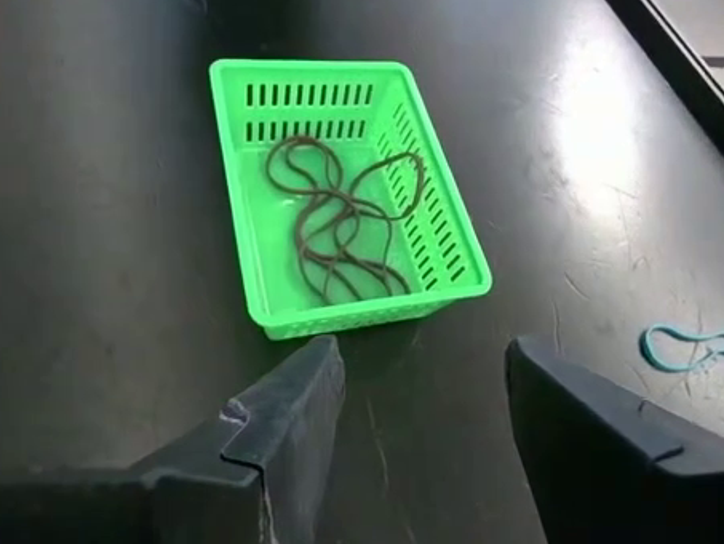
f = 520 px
Work out how far the gripper fingertips are from the green basket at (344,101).

241 mm.

